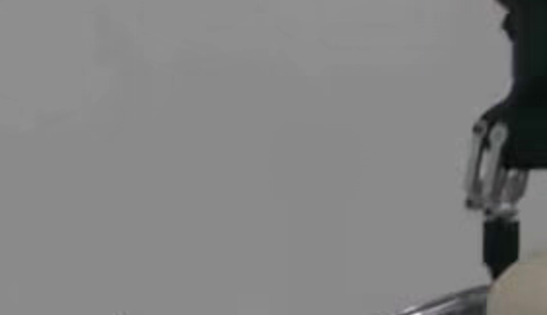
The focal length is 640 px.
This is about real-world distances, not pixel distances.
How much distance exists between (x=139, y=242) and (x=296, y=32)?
0.275m

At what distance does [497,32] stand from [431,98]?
0.101 m

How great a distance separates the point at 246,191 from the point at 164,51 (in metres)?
0.169

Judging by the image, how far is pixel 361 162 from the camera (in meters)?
0.691

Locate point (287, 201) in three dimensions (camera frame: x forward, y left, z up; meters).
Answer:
(0.681, -0.013, -0.047)

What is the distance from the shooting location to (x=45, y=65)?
2.122ft

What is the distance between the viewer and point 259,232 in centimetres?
67.8

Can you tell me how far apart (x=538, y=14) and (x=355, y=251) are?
389 mm

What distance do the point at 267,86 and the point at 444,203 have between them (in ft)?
0.741

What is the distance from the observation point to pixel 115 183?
0.657 meters

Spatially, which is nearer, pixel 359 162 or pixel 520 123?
pixel 520 123

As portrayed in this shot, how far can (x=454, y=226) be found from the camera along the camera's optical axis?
0.702 metres

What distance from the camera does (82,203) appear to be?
65.2cm

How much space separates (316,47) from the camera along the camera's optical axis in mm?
687

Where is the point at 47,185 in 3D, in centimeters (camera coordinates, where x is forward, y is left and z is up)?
(64.6, 23.5, -2.9)

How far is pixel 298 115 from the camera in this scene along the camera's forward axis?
68.3 centimetres

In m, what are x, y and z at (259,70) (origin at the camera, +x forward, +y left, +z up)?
(0.679, 0.016, 0.090)

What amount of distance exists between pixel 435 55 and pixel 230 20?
0.722 feet

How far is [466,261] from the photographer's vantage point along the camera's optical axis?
2.302 feet

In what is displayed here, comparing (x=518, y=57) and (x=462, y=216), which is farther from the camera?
(x=462, y=216)

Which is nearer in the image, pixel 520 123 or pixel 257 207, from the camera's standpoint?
pixel 520 123
